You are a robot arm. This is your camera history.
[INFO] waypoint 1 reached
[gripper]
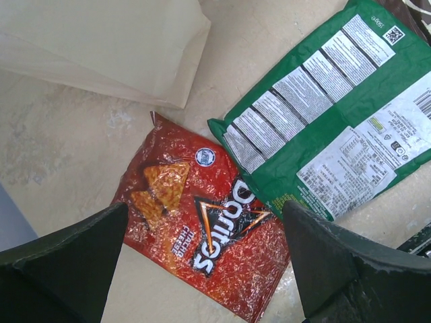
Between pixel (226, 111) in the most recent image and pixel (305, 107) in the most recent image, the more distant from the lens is pixel (226, 111) in the most recent image.
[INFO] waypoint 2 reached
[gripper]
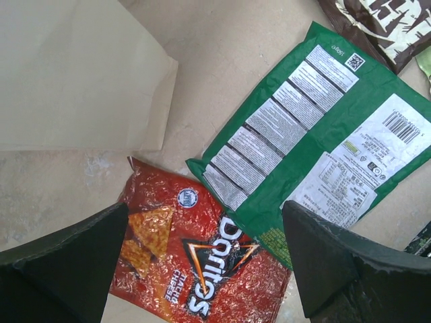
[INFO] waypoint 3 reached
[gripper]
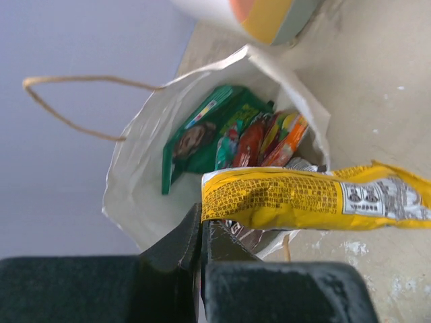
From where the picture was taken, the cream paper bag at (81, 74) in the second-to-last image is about 183 mm away.
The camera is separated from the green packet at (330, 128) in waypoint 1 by 293 mm.
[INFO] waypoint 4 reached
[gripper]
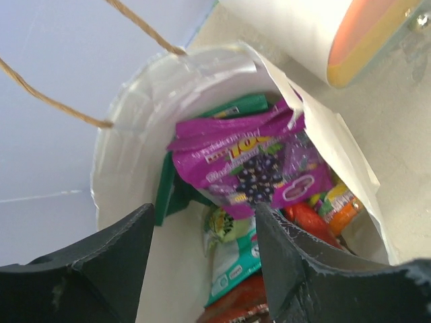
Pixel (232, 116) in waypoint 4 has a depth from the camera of 249 mm.
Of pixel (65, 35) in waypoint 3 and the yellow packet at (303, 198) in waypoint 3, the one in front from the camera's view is the yellow packet at (303, 198) in waypoint 3.
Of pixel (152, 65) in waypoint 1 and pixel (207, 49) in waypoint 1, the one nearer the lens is pixel (152, 65) in waypoint 1.
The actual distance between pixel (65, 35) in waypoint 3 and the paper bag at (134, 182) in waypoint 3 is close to 331 mm.
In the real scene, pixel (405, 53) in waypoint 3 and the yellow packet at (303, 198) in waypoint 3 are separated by 403 mm, point to point.
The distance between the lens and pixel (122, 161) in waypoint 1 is 367 mm.
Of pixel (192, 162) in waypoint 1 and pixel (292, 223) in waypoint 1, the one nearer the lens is pixel (292, 223) in waypoint 1.
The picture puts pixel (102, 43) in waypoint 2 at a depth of 198 mm.
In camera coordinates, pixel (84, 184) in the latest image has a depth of 608 mm.
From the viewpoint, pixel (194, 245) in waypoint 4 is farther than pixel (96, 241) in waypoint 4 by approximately 279 mm.
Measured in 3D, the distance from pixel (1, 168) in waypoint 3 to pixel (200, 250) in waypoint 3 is 612 mm.
